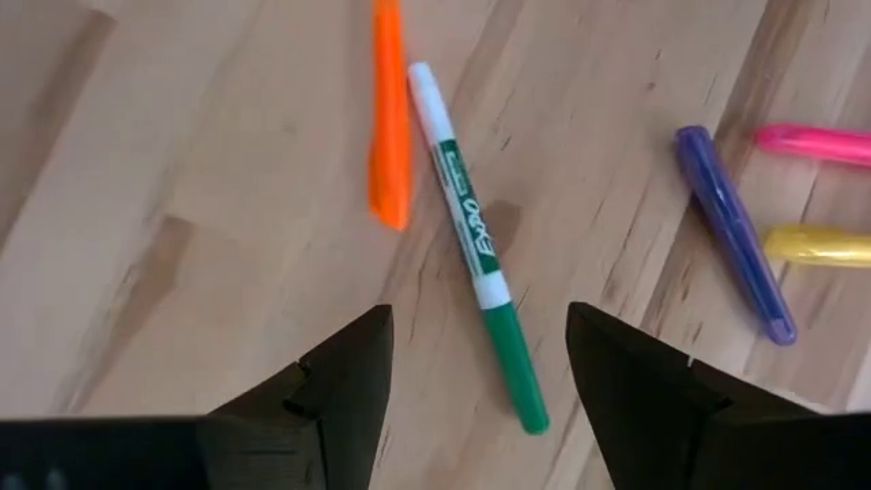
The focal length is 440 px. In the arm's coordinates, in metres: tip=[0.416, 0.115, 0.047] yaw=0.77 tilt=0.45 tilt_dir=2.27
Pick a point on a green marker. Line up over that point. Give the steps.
Green marker: at (477, 267)
Spot straight below the gripper: (466, 310)
Gap right in the image ≈ 0.003 m
Gap up in the image ≈ 0.015 m
Image right, in the arm's axes = (cos(yaw), sin(yaw)) = (cos(0.77), sin(0.77)) = (0.718, 0.696)
Image up, in the arm's axes = (-sin(yaw), cos(yaw)) = (-0.696, 0.718)
Move = gap right × image right + gap up × image up = 0.003 × (0.718, 0.696) + 0.015 × (-0.696, 0.718) = (-0.008, 0.013) m
Target = tip + move = (0.416, 0.115) + (-0.008, 0.013) = (0.408, 0.128) m
Distance to move = √((-0.008)² + 0.013²) = 0.015 m
Lined up to begin with (within 0.02 m)? 0.015 < 0.02, so yes
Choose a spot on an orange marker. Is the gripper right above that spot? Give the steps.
Orange marker: at (389, 116)
Spot straight below the gripper: (466, 310)
Gap right in the image ≈ -0.027 m
Gap up in the image ≈ 0.068 m
Image right, in the arm's axes = (cos(yaw), sin(yaw)) = (cos(0.77), sin(0.77)) = (0.718, 0.696)
Image up, in the arm's axes = (-sin(yaw), cos(yaw)) = (-0.696, 0.718)
Move = gap right × image right + gap up × image up = -0.027 × (0.718, 0.696) + 0.068 × (-0.696, 0.718) = (-0.067, 0.030) m
Target = tip + move = (0.416, 0.115) + (-0.067, 0.030) = (0.349, 0.145) m
Distance to move = √((-0.067)² + 0.030²) = 0.073 m
Lined up (within 0.02 m)? 0.073 ≥ 0.02, so no
